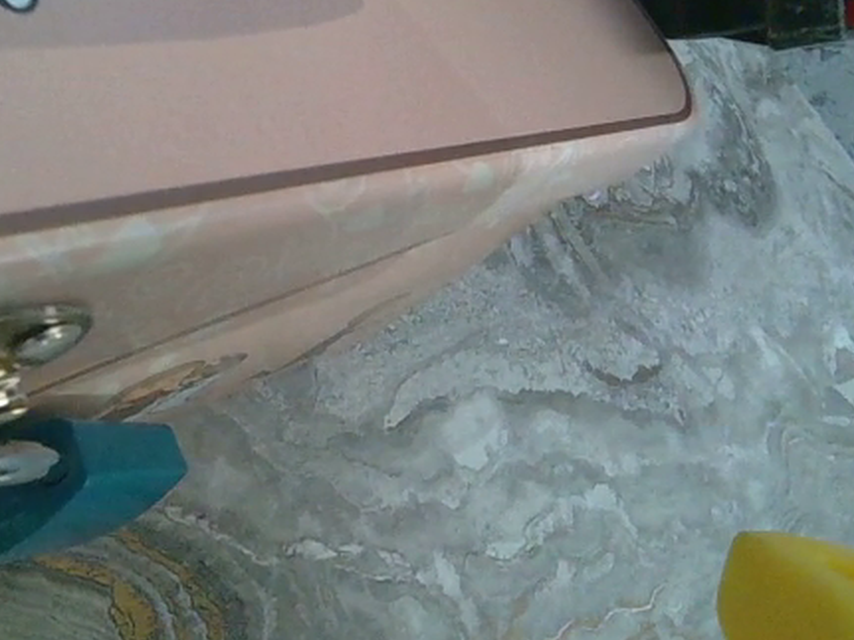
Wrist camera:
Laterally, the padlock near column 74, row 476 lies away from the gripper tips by 27 millimeters left.
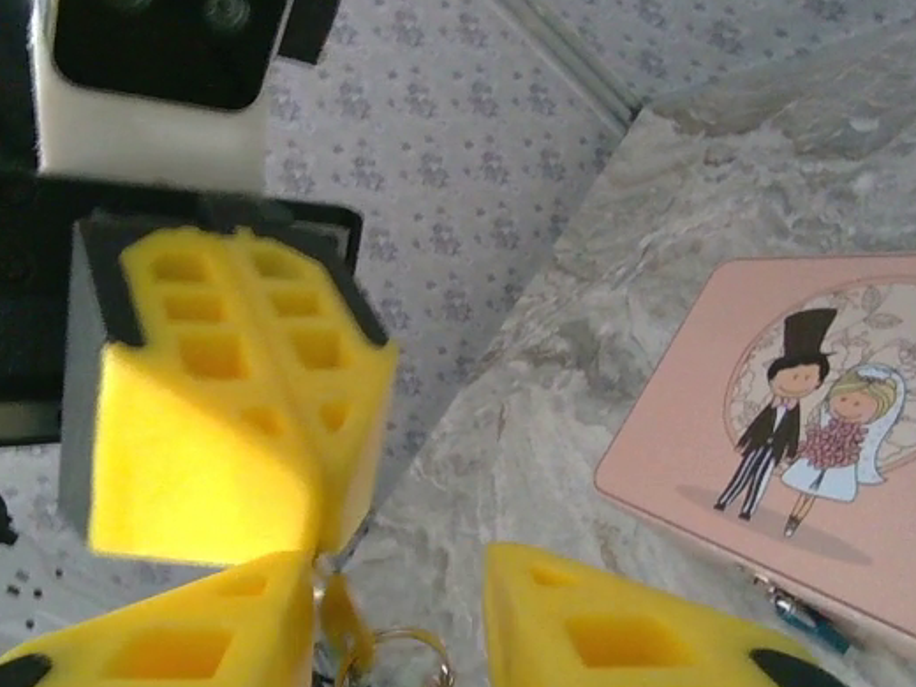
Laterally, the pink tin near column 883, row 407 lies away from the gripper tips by 220 millimeters right.
